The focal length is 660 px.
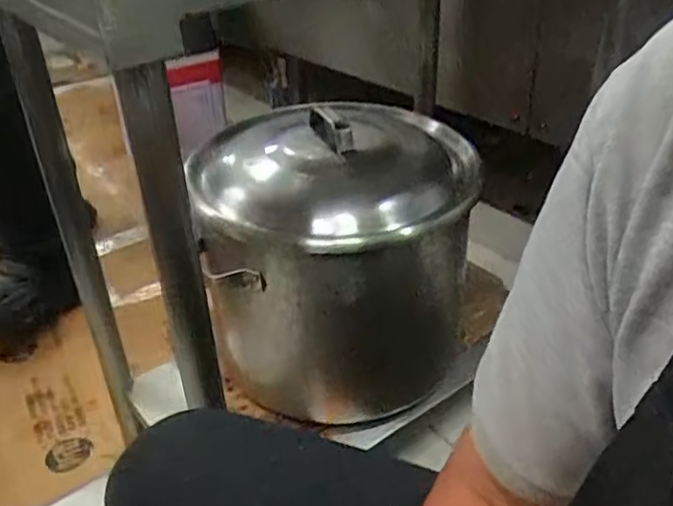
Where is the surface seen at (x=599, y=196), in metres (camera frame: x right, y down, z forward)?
(0.105, -0.022, 0.265)

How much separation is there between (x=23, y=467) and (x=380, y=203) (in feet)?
2.261

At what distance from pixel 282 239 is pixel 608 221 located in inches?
20.36

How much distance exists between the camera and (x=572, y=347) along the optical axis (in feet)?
0.962

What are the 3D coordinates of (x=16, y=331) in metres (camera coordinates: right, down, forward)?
(-0.606, 0.148, 1.252)

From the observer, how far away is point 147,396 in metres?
0.997

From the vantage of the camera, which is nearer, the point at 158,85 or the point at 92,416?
the point at 158,85

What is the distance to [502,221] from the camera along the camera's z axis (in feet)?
4.006

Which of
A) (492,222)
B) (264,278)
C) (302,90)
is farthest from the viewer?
(302,90)

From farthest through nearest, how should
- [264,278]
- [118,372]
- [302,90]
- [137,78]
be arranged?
[302,90]
[118,372]
[264,278]
[137,78]

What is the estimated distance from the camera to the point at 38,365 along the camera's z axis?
123.7 centimetres

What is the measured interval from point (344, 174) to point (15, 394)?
805 mm

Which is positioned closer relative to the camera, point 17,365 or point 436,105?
point 436,105

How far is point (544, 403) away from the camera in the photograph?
1.051 ft

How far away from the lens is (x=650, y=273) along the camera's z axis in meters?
0.248

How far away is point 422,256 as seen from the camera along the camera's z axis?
32.17 inches

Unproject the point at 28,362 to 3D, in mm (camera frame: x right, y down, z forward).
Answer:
(-581, 206, 1247)

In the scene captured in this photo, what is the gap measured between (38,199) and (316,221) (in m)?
0.657

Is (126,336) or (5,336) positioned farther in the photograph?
(126,336)

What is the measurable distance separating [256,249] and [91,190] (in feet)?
4.016

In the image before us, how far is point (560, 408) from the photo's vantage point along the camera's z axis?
312 millimetres

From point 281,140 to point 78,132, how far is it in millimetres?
1644

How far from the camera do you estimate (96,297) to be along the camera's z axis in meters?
0.865
